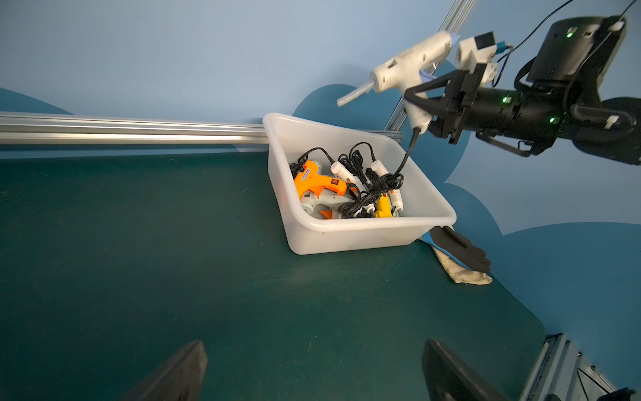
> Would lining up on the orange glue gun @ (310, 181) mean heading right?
No.
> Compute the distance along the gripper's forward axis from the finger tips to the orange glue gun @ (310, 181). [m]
0.370
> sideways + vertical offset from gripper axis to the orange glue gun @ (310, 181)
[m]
left: 0.013, down: 0.068
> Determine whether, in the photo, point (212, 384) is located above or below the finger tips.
Below.
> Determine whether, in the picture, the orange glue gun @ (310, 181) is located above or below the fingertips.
Above.
